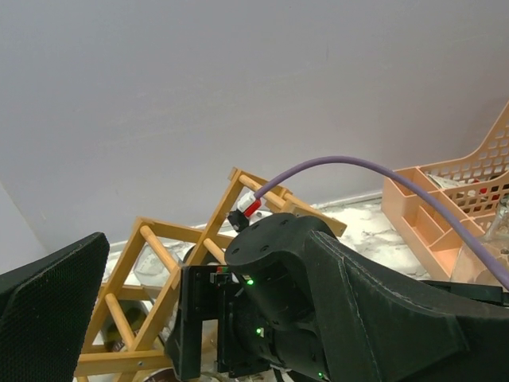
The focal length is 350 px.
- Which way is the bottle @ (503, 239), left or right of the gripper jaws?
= right
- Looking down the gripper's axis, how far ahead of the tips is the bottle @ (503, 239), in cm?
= 9.9
